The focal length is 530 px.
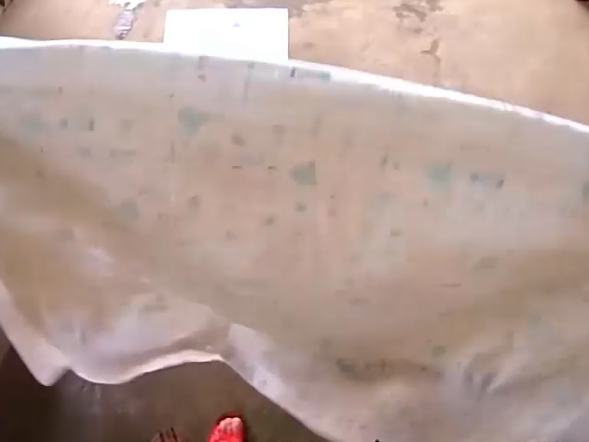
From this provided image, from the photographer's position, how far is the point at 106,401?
4.070 feet

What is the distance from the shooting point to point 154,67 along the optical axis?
0.324 meters

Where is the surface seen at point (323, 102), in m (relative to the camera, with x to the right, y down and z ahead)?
(0.017, -0.075, 0.331)

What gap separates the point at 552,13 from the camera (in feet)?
5.871

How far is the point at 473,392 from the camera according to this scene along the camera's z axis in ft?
2.032

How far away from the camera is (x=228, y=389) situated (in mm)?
1245

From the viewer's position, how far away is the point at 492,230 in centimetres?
38.0

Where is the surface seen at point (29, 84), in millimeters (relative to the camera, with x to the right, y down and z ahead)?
(-184, -98, 327)

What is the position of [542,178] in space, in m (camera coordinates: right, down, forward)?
(0.176, -0.034, 0.349)

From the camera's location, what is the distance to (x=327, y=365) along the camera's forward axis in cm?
59.0

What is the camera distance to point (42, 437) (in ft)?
4.257

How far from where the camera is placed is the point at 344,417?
2.053 feet
